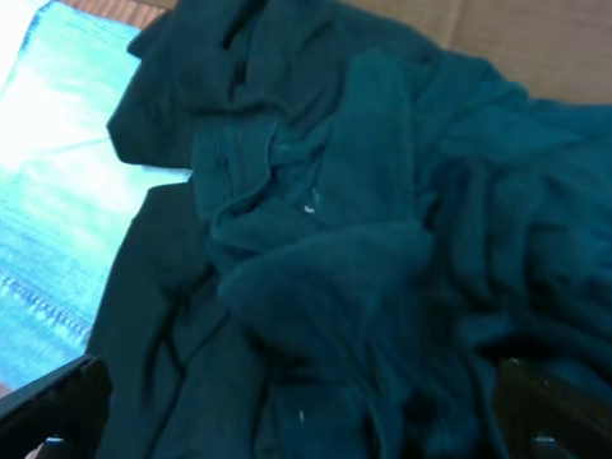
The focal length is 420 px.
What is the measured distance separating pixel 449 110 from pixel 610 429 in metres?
0.186

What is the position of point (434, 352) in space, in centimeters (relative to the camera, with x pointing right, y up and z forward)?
(6.0, -5.7, 19.3)

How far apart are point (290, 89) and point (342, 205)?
0.075 meters

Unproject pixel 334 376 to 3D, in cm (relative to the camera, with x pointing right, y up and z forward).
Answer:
(1.3, -6.6, 18.5)

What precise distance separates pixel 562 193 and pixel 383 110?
3.61 inches

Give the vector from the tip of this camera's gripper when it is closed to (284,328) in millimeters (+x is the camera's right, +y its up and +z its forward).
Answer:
(-8, -10, 91)

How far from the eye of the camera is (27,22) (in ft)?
0.875

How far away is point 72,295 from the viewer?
23.0cm

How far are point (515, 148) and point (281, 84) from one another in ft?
0.417

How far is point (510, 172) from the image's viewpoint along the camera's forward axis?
0.203m

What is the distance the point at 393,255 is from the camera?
7.36 inches

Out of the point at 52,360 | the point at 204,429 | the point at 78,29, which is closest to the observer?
the point at 204,429

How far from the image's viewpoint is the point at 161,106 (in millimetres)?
227

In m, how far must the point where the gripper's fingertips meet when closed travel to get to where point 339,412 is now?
0.099

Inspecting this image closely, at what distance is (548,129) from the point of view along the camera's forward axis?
0.687 feet

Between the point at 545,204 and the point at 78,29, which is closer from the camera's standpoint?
the point at 545,204

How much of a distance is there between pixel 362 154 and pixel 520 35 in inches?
5.81

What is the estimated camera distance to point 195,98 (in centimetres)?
22.8

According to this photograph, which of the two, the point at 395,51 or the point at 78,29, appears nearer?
the point at 395,51

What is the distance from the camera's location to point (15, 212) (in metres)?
0.245

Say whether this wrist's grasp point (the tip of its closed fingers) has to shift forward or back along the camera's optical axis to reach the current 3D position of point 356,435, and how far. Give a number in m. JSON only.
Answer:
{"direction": "forward", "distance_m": 0.085}

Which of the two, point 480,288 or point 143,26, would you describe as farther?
point 143,26

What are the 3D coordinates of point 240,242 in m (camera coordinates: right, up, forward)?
(-0.031, -0.006, 0.196)

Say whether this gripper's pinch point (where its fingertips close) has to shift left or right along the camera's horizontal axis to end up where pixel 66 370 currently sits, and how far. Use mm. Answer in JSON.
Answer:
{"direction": "left", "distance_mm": 45}

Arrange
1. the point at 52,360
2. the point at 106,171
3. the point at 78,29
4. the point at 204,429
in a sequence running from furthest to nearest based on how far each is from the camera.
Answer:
1. the point at 78,29
2. the point at 106,171
3. the point at 52,360
4. the point at 204,429

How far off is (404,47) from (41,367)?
269 millimetres

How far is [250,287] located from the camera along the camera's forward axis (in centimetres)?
18.4
